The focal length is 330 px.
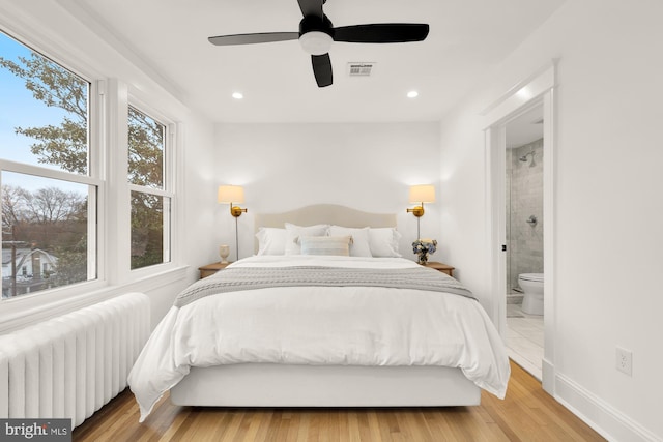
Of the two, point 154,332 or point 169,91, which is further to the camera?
point 169,91

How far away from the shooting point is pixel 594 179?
5.95 feet

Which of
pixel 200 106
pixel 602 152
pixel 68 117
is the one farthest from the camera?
pixel 200 106

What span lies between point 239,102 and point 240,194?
3.58 ft

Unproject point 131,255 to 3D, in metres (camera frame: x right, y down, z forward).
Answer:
(-1.63, 0.28, 2.66)

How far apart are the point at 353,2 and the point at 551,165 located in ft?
5.29

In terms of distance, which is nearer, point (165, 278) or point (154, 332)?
point (154, 332)

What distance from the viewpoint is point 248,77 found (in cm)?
298

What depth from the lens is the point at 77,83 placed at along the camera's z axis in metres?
2.18

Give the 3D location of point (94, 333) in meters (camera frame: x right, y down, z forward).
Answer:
(-1.28, 0.61, 1.77)

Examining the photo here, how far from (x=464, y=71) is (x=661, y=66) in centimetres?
159

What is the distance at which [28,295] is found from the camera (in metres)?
1.77

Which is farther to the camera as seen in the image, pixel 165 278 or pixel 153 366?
pixel 165 278

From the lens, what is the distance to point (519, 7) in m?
2.05

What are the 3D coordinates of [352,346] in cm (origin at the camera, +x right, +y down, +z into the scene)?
(12, 70, 184)

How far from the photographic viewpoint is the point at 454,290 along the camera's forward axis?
6.61ft

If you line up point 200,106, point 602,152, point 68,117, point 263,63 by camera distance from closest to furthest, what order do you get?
point 602,152
point 68,117
point 263,63
point 200,106

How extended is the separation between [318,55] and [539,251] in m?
4.18

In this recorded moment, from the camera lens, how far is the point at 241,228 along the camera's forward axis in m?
4.30

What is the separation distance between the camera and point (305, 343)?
6.05 feet

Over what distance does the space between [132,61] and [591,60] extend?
308cm

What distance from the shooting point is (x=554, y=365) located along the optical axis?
2111mm

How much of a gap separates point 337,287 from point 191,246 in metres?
2.26
